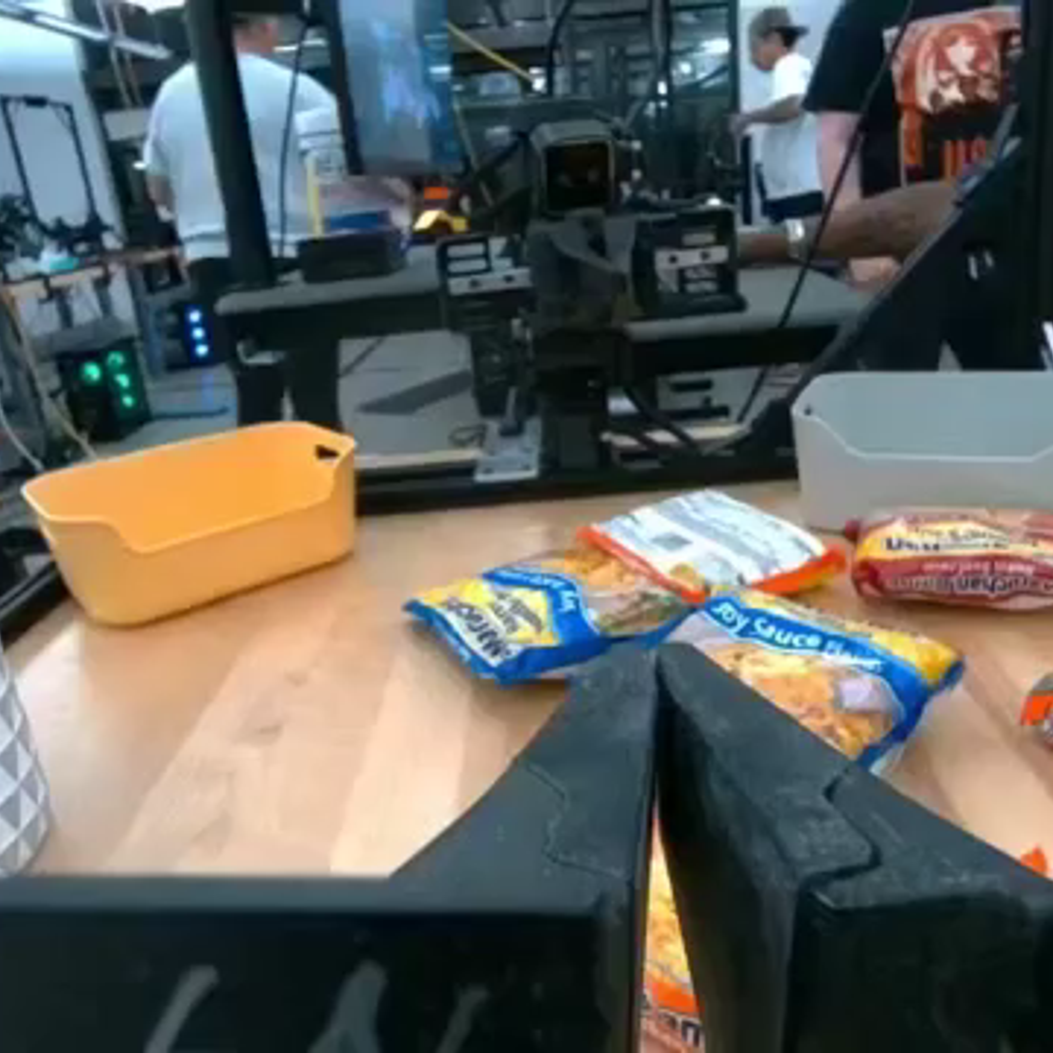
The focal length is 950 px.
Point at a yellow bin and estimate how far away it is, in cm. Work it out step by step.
Location: (267, 525)
Endpoints: (58, 556), (353, 483)
Apparent span = √((353 − 58)² + (556 − 483)²) = 304 px
Actual span ≈ 18.5 cm
Distance = focal length × actual span / apparent span = 950 × 18.5 / 304 = 57.8 cm
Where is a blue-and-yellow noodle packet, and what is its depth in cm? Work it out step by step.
Location: (852, 674)
Endpoints: (735, 592), (920, 715)
Apparent span = √((920 − 735)² + (715 − 592)²) = 222 px
Actual span ≈ 9.4 cm
Distance = focal length × actual span / apparent span = 950 × 9.4 / 222 = 40.2 cm
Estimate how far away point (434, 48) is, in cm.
108.1
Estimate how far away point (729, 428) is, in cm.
87.1
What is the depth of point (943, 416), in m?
0.69
